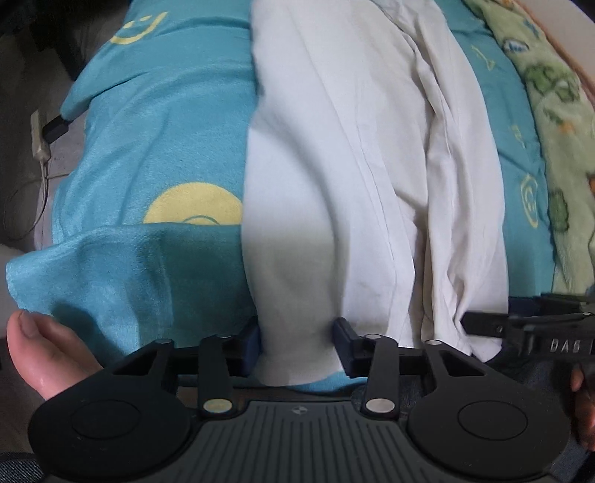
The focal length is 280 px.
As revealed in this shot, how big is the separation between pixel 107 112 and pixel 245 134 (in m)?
0.130

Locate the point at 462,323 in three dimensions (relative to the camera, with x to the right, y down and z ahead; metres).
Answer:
(0.127, 0.049, 0.187)

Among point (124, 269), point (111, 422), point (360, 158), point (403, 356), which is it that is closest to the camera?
point (111, 422)

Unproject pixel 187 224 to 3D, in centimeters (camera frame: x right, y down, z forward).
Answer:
(-6.5, -2.0, 15.0)

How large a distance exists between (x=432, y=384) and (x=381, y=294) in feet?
0.266

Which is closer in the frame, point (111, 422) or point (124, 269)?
point (111, 422)

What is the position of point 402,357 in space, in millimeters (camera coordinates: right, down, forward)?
(36, 34, 89)

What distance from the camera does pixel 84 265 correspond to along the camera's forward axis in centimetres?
12.9

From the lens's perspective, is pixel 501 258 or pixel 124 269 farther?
pixel 501 258

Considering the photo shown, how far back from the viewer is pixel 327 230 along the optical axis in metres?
0.147

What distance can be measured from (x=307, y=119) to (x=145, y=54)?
0.575 feet

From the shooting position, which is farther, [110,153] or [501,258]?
[501,258]

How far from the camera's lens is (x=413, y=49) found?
21.3 cm

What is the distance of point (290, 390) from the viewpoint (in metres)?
0.156

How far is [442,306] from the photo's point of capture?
0.171 metres

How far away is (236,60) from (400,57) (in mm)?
164

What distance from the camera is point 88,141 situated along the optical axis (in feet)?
0.571

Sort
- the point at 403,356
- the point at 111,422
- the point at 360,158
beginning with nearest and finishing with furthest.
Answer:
the point at 111,422 → the point at 403,356 → the point at 360,158

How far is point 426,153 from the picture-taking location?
19.0 cm

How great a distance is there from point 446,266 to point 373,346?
109 mm

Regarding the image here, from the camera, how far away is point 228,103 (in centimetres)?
17.3

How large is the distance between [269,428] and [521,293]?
339 mm

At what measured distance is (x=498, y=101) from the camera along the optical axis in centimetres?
31.8
